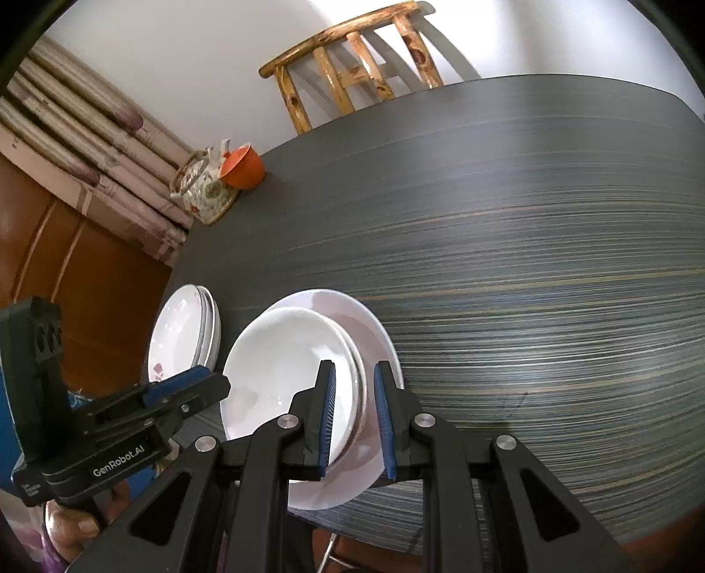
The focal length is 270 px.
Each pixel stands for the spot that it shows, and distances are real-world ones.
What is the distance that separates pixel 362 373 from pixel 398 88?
2.139 feet

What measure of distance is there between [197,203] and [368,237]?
1.252 ft

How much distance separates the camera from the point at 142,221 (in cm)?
66.7

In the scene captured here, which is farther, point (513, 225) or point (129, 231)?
point (129, 231)

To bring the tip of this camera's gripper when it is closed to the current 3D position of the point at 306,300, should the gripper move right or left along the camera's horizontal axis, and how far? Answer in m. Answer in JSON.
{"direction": "left", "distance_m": 0.032}

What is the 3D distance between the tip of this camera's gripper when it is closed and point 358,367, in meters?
0.004

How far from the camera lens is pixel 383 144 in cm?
31.6

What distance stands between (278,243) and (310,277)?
0.298 feet

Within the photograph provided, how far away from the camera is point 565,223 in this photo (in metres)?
0.16

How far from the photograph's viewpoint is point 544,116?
8.14 inches

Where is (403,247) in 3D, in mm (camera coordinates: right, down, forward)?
(45, -46, 234)

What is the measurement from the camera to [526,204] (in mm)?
188

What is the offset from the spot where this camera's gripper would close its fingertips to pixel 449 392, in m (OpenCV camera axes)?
(0.064, 0.027, 0.038)

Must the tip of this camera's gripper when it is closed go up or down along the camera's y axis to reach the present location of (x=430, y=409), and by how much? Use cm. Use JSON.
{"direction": "down", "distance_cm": 3.9}

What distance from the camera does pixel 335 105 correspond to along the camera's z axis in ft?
1.86

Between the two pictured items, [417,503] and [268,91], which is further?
[268,91]

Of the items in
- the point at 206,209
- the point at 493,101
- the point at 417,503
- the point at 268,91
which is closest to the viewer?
the point at 417,503

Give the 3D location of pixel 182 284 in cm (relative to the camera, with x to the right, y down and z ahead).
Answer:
(-32.7, -2.8, 44.8)

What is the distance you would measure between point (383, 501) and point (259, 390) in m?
0.12

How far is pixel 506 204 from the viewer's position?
7.81 inches

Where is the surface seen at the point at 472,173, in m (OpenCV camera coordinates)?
(0.119, -0.125, 0.229)

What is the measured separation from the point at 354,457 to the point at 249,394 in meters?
0.09

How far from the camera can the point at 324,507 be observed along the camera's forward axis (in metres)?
0.12

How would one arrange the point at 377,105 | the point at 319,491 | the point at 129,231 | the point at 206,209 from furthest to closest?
the point at 129,231 > the point at 206,209 > the point at 377,105 > the point at 319,491

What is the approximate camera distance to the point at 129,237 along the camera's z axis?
696mm

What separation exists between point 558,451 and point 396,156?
1.084ft
